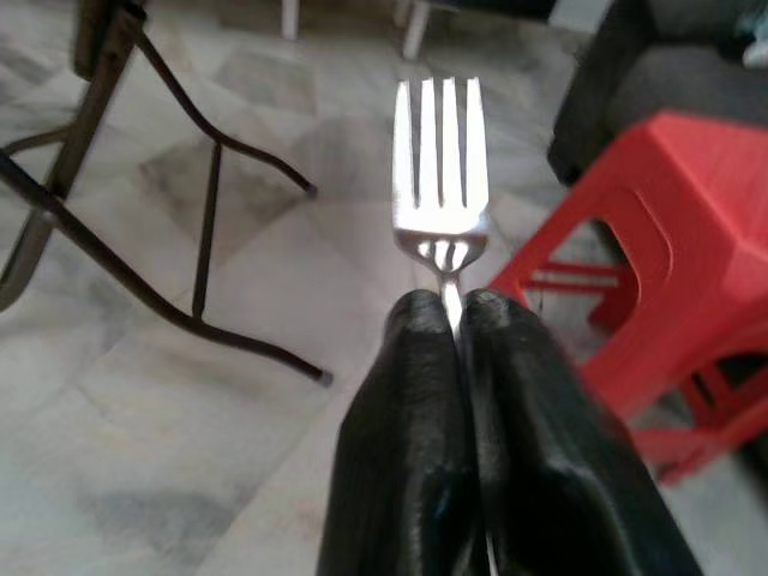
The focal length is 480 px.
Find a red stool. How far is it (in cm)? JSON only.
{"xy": [648, 275], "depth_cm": 54.4}
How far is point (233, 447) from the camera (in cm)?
71.6
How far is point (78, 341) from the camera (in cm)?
76.0
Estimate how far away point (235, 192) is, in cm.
96.2
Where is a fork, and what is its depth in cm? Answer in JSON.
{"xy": [448, 167], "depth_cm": 12.2}
